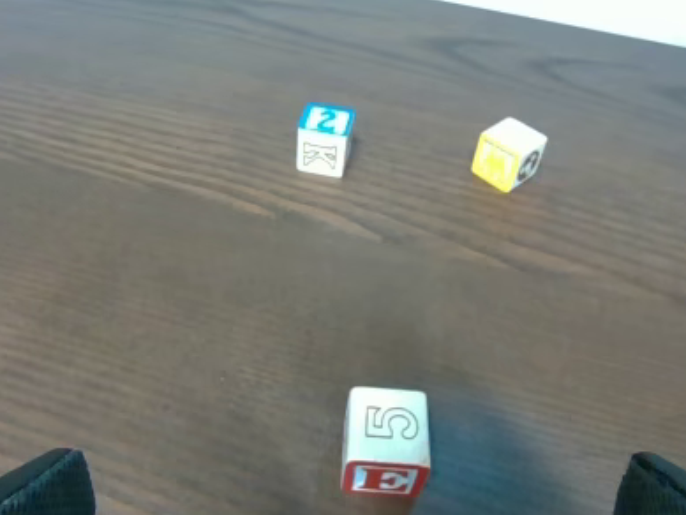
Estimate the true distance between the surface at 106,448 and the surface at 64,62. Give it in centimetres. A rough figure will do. 31 centimetres.
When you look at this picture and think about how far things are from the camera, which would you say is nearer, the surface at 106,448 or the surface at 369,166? The surface at 106,448.
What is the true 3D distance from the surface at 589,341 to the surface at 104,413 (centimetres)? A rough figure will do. 23 centimetres.
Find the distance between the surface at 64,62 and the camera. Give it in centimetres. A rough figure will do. 42 centimetres.
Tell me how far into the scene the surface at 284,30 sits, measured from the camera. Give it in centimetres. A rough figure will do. 48 centimetres.
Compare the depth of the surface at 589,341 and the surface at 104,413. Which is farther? The surface at 589,341.
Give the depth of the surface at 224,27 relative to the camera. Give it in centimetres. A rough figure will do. 48 centimetres.
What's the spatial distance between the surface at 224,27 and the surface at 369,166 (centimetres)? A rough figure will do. 21 centimetres.
